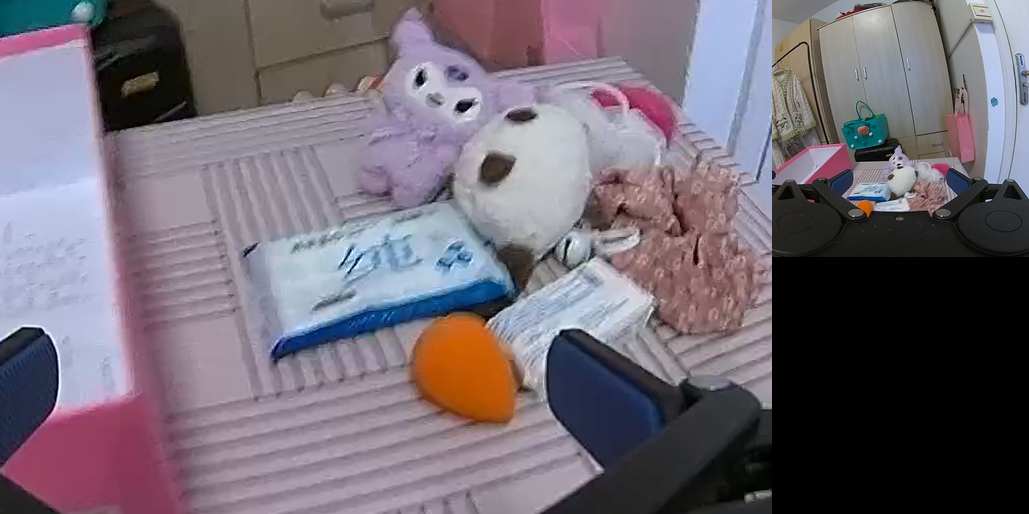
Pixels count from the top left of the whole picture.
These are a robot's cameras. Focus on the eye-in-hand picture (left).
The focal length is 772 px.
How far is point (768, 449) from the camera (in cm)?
7.5
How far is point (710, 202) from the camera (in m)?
0.37
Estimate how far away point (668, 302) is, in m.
0.35
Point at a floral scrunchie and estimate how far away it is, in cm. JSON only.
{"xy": [691, 248], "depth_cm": 36.2}
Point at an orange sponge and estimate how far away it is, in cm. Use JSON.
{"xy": [465, 370], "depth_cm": 32.3}
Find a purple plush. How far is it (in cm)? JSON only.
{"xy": [418, 114], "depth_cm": 44.1}
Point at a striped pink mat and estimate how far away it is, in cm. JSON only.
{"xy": [286, 447], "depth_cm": 31.5}
